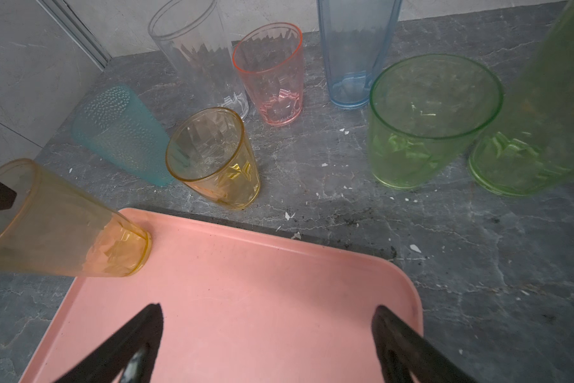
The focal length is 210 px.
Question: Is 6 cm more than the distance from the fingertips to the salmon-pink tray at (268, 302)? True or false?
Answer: False

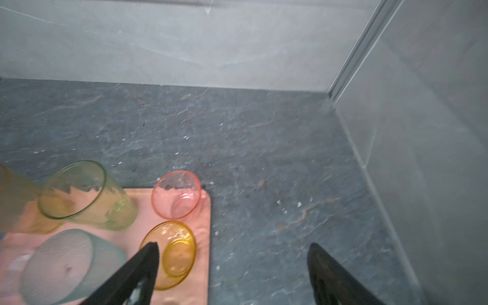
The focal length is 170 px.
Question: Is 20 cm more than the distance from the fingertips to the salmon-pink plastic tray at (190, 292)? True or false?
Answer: False

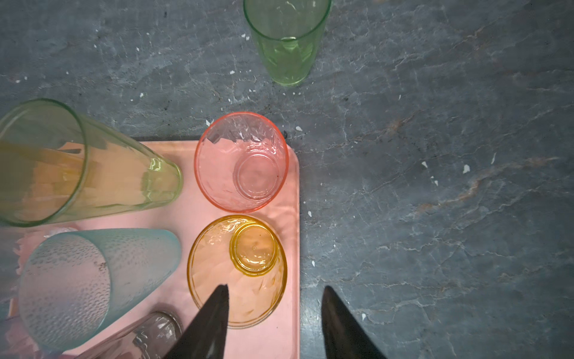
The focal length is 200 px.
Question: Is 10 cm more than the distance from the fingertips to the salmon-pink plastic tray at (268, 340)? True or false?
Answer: False

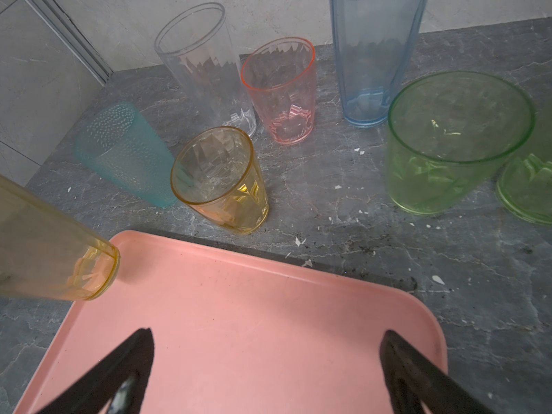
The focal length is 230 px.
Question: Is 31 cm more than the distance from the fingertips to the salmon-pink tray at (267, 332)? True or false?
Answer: True

